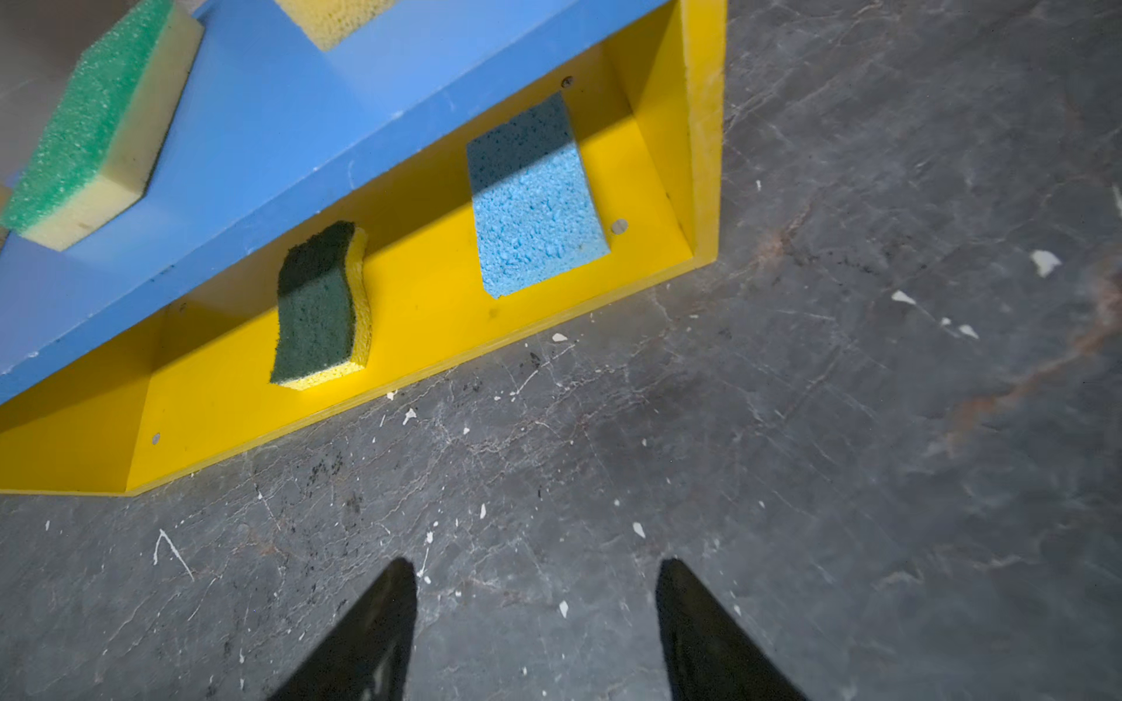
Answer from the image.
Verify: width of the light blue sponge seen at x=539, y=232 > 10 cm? no
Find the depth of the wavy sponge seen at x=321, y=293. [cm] 27.7 cm
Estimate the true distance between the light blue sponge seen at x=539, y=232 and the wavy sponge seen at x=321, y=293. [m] 0.162 m
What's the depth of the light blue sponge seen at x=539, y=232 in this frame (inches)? 9.1 in
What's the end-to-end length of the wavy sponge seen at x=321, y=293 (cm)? 11.3 cm
